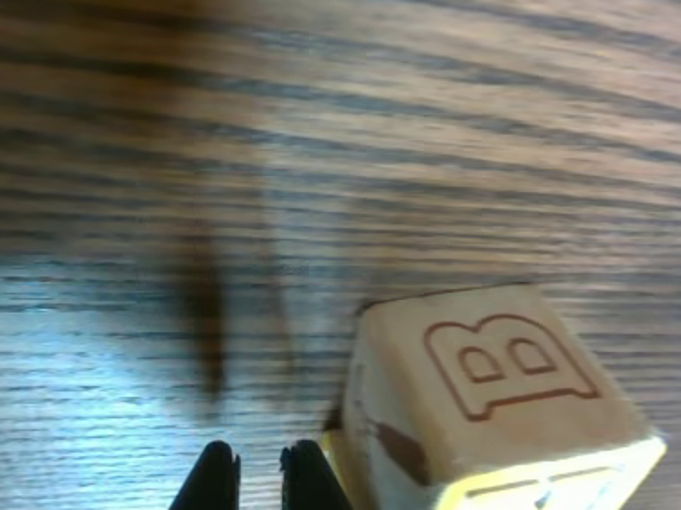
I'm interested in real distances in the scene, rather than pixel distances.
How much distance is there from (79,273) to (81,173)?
0.049 ft

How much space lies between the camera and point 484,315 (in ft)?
0.301

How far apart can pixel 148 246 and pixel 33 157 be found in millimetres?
18

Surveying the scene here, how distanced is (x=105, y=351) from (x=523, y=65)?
0.067m

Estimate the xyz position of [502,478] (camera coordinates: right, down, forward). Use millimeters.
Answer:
(19, 27, 73)

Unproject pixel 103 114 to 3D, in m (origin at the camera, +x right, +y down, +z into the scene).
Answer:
(-0.026, -0.015, 0.060)

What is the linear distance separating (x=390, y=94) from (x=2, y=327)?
0.059 metres

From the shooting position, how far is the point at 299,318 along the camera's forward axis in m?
0.089

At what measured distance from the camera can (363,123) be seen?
0.071 metres

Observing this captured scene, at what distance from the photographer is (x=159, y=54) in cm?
5.8

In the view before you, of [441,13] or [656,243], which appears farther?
[656,243]

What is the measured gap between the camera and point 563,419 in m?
0.078

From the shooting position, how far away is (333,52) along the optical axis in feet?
0.212

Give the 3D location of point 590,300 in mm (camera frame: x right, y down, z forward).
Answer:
(42, 8, 107)

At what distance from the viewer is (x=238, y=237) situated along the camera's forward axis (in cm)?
7.6

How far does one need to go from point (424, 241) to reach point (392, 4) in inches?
1.35

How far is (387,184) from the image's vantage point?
0.078m

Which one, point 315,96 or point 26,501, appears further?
point 26,501

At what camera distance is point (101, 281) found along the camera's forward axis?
0.073 meters

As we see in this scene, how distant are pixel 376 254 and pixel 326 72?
29 millimetres
